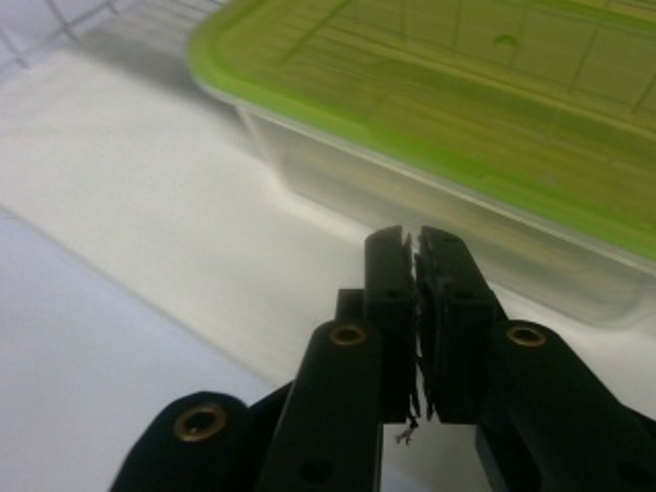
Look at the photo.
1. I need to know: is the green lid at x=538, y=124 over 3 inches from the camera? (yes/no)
yes
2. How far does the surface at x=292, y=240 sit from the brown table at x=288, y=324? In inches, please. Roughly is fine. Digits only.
no brown table in view
